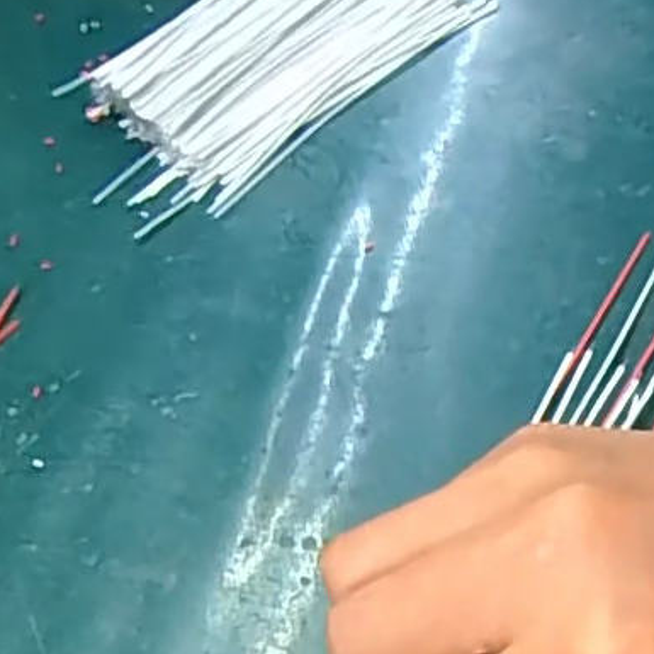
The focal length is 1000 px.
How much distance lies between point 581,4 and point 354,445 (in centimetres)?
22.5

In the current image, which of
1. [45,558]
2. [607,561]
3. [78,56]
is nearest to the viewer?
[607,561]

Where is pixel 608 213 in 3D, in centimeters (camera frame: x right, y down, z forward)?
(9.9, -4.0, 34.3)

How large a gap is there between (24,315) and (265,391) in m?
0.087

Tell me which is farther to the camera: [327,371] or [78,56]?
[78,56]

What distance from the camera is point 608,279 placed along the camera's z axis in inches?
12.86

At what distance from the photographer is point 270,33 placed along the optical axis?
386 mm

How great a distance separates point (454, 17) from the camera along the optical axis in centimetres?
40.5

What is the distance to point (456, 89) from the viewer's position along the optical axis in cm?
38.3

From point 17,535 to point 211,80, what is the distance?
0.585 feet

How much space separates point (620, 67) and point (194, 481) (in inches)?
9.07

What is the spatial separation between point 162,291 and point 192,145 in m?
0.062

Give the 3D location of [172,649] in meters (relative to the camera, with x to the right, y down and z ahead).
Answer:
(-0.040, 0.085, 0.266)

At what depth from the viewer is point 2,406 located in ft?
1.032

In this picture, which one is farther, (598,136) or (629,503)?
(598,136)

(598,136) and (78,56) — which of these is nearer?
(598,136)

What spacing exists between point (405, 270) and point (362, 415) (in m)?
0.057

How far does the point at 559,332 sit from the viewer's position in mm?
317

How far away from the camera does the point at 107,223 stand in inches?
14.05

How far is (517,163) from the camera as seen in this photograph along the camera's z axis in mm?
359

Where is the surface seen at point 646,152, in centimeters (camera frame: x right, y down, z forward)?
(11.8, -6.4, 35.9)

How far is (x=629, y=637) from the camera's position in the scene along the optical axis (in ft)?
0.550

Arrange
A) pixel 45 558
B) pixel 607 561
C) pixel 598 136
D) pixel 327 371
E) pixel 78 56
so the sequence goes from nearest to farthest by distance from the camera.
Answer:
1. pixel 607 561
2. pixel 45 558
3. pixel 327 371
4. pixel 598 136
5. pixel 78 56
